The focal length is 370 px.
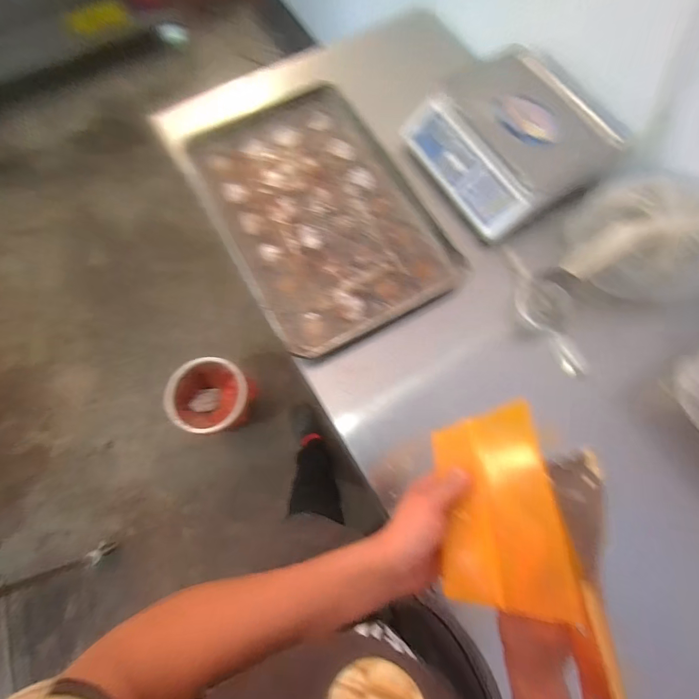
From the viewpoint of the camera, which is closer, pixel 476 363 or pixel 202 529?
pixel 476 363

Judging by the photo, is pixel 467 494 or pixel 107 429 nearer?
pixel 467 494

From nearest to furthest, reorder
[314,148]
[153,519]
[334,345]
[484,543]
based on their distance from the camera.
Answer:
[484,543], [334,345], [314,148], [153,519]

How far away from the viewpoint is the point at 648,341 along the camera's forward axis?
0.760 m

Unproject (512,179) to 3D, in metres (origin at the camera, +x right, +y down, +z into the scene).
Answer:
(0.337, -0.351, 0.766)

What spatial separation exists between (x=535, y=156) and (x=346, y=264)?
1.460 feet

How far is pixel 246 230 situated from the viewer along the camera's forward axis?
804mm

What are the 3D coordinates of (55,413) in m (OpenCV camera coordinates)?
(-1.158, 0.253, 1.465)

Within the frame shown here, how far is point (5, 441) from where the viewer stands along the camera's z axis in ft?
4.698

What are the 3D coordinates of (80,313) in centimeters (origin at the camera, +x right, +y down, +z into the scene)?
(-117.0, -15.6, 161.6)

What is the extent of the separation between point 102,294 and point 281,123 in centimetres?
124.1

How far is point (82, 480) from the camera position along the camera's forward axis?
1.387 meters

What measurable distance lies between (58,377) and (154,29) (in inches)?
71.17

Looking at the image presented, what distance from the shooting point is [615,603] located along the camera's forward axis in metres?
0.785

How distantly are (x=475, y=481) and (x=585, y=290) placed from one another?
0.601 m

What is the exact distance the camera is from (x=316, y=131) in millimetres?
889

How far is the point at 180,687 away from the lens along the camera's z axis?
0.302 m

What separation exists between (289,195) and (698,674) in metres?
1.237

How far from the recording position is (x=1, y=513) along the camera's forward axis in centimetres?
133.3

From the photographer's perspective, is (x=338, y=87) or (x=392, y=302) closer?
(x=392, y=302)

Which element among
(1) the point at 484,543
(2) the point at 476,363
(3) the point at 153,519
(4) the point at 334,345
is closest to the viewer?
(1) the point at 484,543

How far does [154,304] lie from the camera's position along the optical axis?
1.620 m

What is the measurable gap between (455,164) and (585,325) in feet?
1.469
